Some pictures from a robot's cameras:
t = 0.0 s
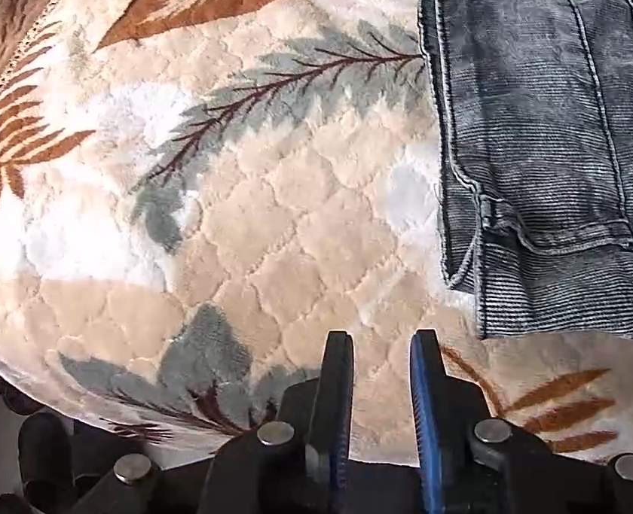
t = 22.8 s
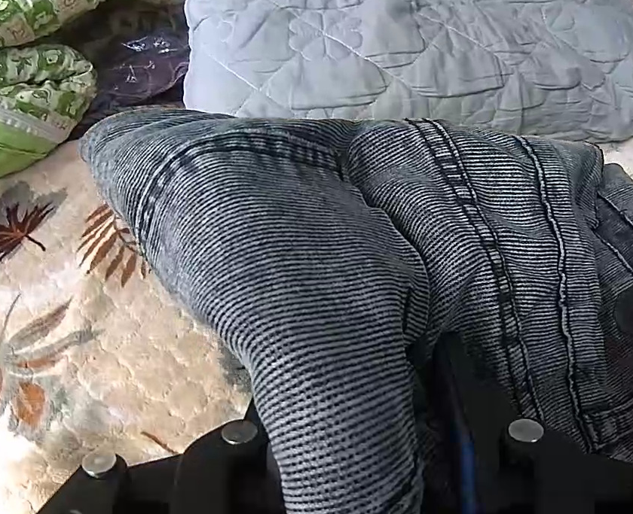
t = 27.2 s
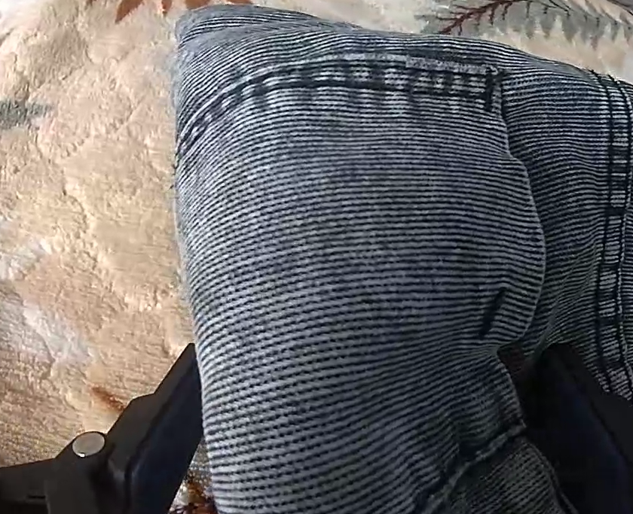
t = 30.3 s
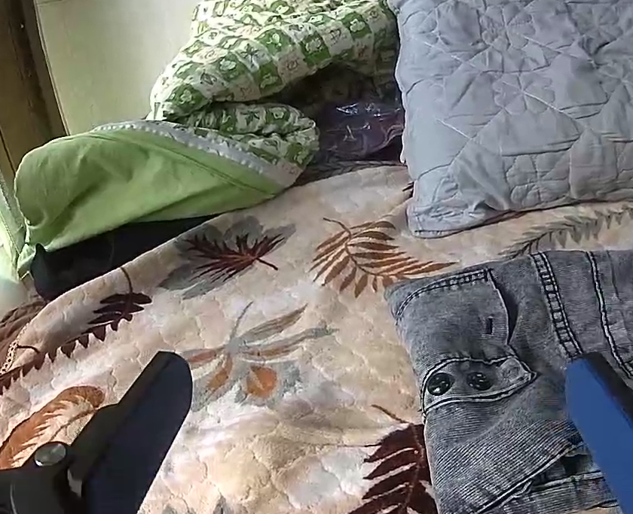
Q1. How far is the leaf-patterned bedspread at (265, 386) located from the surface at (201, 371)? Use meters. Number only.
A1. 0.071

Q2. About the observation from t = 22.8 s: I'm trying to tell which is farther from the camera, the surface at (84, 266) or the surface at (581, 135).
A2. surface at (581, 135)

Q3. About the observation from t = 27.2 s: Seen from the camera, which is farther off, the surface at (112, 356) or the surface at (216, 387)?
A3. surface at (112, 356)

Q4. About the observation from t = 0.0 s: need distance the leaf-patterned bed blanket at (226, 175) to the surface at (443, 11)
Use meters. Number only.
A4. 0.123

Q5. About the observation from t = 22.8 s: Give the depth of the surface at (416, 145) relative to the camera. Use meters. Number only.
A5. 0.151

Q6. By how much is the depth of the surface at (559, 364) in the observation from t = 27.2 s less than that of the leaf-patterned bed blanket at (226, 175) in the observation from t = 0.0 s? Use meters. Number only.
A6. 0.115

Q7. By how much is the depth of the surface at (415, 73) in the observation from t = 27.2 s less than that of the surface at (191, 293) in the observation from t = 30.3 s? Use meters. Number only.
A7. 0.421

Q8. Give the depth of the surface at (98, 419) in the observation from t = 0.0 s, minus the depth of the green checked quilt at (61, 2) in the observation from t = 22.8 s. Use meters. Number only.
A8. -0.184

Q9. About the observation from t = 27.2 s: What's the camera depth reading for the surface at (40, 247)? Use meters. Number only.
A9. 0.123

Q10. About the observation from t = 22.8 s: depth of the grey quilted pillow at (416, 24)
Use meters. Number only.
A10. 0.436

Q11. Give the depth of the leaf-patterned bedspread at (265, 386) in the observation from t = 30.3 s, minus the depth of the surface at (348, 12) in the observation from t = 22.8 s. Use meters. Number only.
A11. -0.081

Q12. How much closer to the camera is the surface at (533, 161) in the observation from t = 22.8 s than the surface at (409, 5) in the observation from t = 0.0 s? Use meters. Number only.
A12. 0.083

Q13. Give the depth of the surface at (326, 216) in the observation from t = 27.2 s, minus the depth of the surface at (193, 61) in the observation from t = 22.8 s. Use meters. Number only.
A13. -0.398

